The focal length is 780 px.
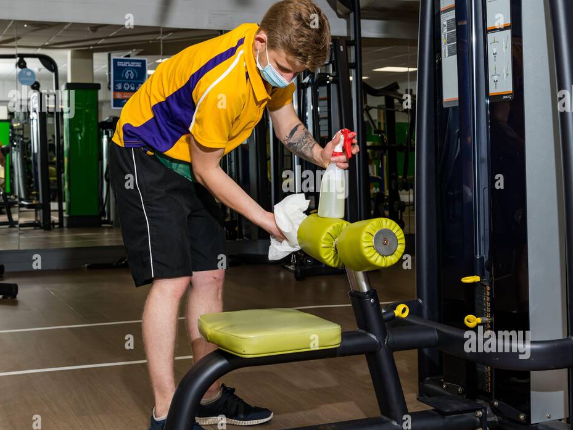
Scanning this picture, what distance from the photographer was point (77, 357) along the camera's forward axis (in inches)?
138

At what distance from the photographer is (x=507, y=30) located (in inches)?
88.1

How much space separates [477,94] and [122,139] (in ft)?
3.54

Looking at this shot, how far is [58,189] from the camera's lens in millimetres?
7382

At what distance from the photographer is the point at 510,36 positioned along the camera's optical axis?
7.33 feet

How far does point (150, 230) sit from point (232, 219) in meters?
5.01

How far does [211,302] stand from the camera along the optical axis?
2471 millimetres

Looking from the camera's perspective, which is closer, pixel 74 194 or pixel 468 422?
pixel 468 422

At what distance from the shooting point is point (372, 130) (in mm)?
7802

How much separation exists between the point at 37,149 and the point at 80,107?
0.56 metres

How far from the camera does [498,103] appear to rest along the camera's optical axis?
230 cm

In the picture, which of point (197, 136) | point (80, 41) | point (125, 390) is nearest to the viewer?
point (197, 136)

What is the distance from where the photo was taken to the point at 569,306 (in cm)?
205

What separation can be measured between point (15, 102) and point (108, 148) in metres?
1.23

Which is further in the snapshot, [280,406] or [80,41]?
[80,41]

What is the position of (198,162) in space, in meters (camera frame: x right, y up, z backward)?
(-0.23, 0.14, -2.06)

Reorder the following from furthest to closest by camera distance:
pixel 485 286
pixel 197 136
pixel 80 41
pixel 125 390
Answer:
pixel 80 41
pixel 125 390
pixel 485 286
pixel 197 136

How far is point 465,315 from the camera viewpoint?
250cm

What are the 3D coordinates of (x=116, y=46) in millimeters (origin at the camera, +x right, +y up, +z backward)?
(-1504, 1490, -6982)

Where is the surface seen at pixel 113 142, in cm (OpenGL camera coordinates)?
(-53, 22, -240)

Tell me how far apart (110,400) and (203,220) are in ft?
2.72

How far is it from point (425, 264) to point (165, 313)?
0.85 m

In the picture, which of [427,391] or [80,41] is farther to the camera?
[80,41]
